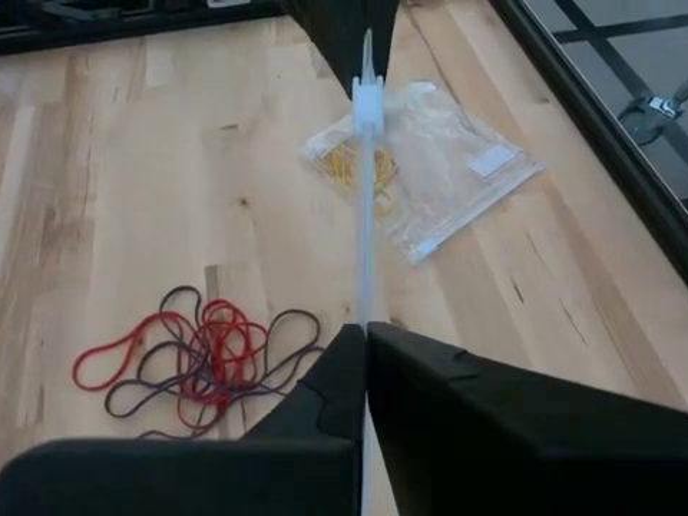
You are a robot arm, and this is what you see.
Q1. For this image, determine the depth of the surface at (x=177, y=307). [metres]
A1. 0.342 m

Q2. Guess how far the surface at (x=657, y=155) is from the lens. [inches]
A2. 55.8 in

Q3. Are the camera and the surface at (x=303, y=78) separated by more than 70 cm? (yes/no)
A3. No

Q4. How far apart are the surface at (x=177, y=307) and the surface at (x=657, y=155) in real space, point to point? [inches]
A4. 60.8 in

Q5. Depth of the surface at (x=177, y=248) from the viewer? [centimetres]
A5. 37.0 cm

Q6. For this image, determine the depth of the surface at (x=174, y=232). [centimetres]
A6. 37.8 cm

